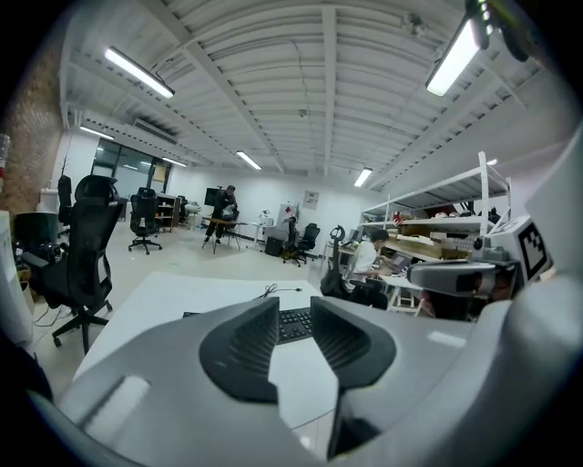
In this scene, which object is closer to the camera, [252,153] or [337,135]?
[337,135]

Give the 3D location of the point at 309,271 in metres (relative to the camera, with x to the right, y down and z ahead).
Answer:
(0.339, 0.953, 3.106)

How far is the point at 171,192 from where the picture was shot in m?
5.10

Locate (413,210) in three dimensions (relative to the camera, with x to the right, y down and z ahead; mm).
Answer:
(2388, -399, 2282)

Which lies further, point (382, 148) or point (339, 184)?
point (339, 184)

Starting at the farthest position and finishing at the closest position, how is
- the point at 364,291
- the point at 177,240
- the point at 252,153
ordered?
1. the point at 252,153
2. the point at 177,240
3. the point at 364,291

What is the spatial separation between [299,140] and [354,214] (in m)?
2.74

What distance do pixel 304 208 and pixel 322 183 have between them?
0.99 meters

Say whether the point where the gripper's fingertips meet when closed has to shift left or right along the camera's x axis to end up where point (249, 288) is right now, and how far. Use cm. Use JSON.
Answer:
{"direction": "left", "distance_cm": 21.3}

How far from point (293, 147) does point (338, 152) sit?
1.12 meters

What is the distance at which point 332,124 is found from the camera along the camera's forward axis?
1.89 meters

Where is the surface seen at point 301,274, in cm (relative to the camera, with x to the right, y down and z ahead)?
(13.9, 94.3, 287.9)

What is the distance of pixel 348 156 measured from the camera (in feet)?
9.98

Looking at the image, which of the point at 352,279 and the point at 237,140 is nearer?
the point at 352,279

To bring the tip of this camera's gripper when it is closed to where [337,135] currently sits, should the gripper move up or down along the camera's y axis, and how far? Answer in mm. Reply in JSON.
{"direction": "up", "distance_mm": 1914}

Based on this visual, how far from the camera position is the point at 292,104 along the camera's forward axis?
1757mm

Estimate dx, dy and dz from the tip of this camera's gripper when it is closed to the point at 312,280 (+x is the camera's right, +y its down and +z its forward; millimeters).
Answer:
(357, 951, 2539)

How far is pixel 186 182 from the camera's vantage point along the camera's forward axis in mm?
5077

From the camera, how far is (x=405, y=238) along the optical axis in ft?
5.19

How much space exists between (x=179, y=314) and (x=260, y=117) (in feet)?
10.08

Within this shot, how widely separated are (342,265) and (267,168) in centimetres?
413.5

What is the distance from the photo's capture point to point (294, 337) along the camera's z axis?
1.161 feet

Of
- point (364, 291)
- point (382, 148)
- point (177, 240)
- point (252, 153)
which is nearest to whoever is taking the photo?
point (364, 291)

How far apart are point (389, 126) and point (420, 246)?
6.273 ft

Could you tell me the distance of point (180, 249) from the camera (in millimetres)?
2432

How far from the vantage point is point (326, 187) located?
4317 mm

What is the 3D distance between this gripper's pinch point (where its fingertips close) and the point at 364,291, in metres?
1.49
